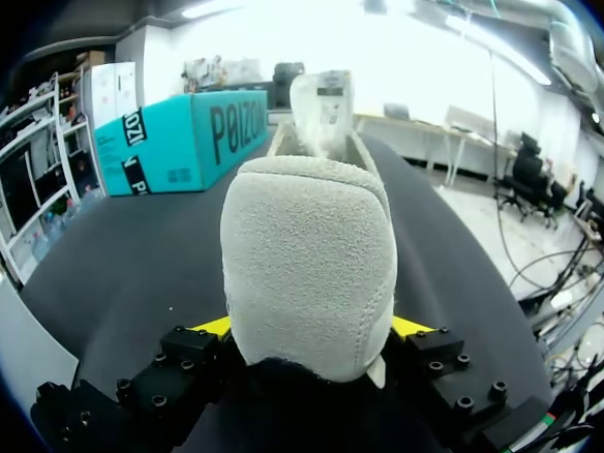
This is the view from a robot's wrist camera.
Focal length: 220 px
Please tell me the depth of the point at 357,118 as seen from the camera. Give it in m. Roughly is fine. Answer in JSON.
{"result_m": 2.33}
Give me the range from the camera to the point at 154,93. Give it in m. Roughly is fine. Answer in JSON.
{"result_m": 2.28}
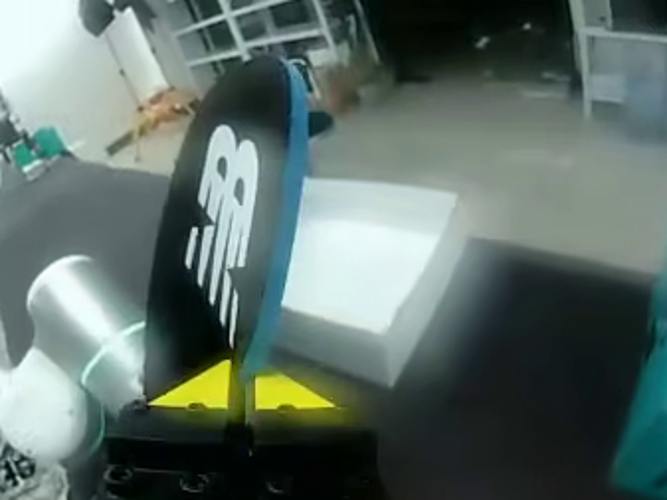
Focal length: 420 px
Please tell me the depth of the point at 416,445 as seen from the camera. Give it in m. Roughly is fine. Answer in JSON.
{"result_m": 0.43}
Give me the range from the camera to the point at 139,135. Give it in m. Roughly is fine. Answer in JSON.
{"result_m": 4.40}
